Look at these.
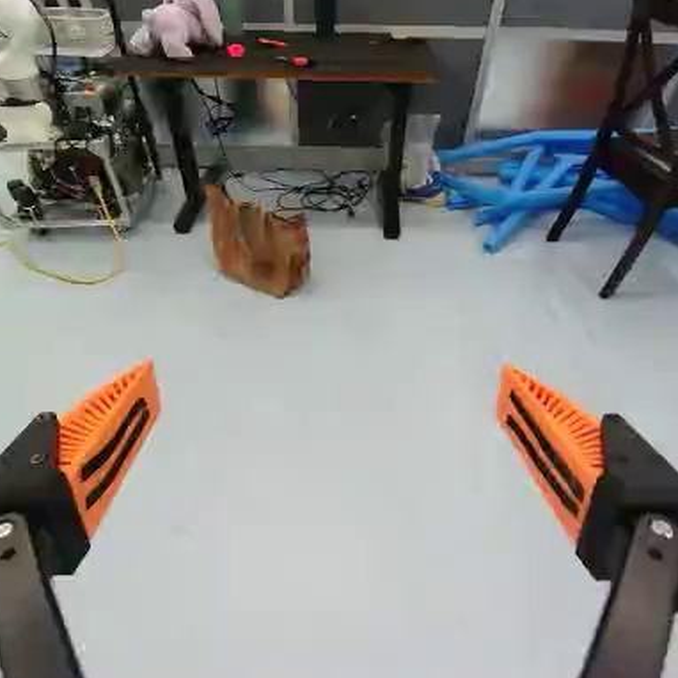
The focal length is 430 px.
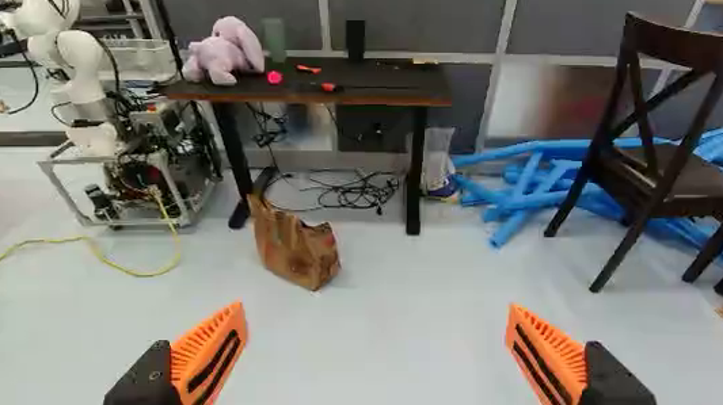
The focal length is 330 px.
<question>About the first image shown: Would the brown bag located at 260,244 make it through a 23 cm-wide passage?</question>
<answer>no</answer>
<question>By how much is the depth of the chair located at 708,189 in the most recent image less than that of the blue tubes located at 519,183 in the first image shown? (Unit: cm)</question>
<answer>74 cm</answer>
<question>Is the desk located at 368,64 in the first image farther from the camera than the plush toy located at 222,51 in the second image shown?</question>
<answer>yes</answer>
